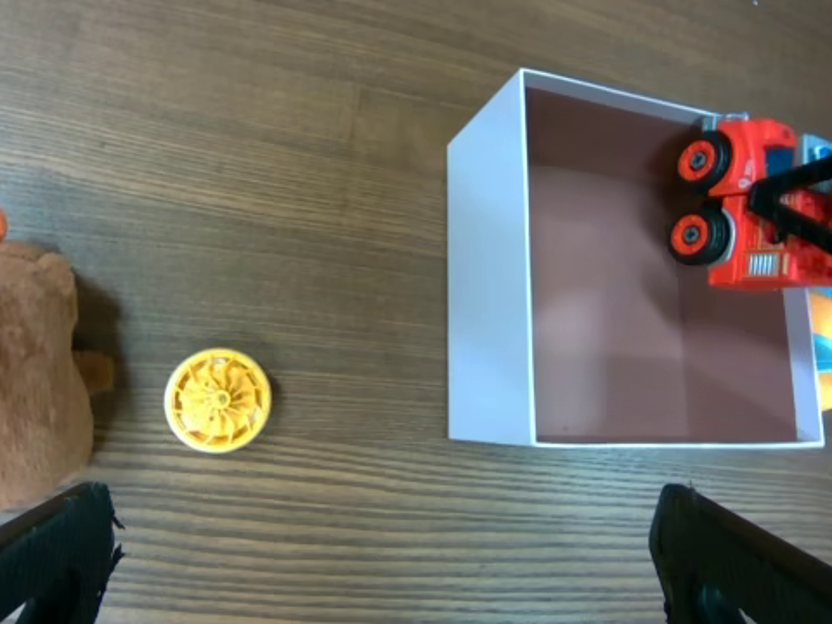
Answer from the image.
### To be horizontally centred in the wrist-camera photo, does the yellow disc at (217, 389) need to move right or left?
right

### in this photo, which way does the red toy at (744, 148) have to slide to end up at the yellow disc: right or left?
left

### Is a gripper opening of 3 centimeters too small to fit around the yellow disc? (Y/N)
Y

### Which way does the red toy have to go in the picture to reach the yellow disc? Up or down?
down

